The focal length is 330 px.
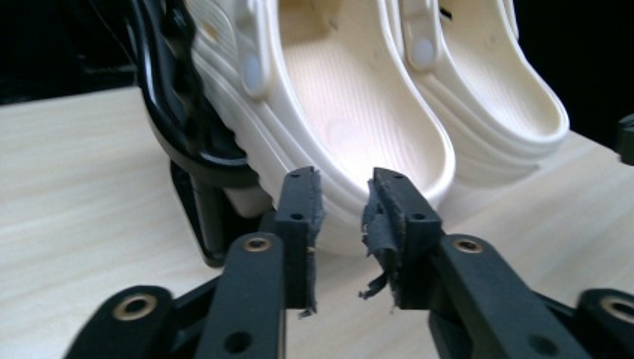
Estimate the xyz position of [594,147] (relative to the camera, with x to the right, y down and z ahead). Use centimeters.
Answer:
(39.2, -4.6, 45.5)

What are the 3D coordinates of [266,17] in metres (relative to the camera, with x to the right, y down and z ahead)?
(-0.023, -0.075, 0.150)

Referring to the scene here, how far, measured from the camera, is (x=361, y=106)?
0.21 meters

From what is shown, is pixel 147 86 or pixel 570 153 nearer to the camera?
pixel 147 86

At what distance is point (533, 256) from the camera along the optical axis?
0.966 ft

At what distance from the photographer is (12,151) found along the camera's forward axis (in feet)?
1.13

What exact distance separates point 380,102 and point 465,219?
18.4cm

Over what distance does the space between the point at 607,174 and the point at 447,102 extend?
0.35m

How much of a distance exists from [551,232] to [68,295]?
421 mm

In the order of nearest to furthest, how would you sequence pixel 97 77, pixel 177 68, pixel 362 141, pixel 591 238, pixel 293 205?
pixel 293 205, pixel 177 68, pixel 362 141, pixel 591 238, pixel 97 77

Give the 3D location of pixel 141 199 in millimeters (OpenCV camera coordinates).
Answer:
(-167, 19, 307)

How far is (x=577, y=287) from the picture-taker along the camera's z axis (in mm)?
272

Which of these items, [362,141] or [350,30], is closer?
[362,141]

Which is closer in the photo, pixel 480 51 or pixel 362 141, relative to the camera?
pixel 362 141

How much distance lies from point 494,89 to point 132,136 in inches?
14.83

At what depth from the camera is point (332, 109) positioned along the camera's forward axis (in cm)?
20.8

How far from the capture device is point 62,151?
350mm

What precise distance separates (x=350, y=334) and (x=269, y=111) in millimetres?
164

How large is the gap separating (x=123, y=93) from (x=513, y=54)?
0.48 metres

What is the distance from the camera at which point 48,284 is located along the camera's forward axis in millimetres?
235

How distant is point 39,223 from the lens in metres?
0.28

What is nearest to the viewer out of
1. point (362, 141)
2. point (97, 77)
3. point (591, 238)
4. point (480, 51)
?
point (362, 141)

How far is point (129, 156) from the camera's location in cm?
35.4
